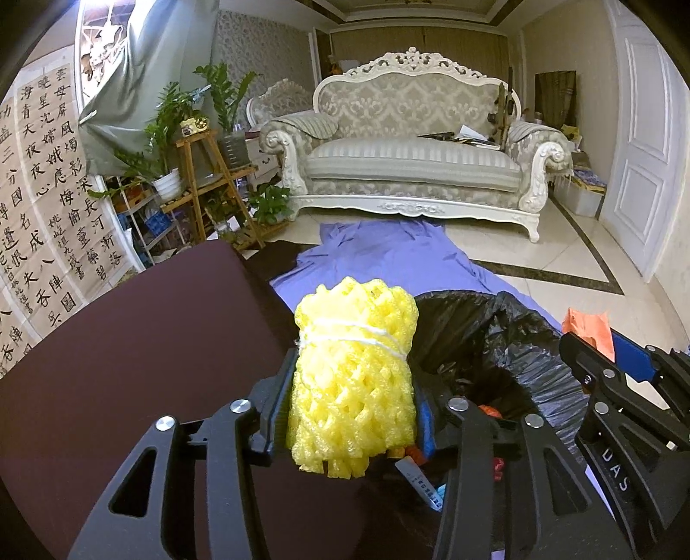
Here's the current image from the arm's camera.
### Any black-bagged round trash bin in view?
Yes

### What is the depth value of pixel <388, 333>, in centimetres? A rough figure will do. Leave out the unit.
9

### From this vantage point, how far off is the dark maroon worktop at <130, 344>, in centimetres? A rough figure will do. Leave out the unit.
19

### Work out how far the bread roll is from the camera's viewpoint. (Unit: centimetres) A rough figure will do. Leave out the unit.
Not in frame

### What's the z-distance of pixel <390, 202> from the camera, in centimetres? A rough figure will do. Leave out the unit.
146

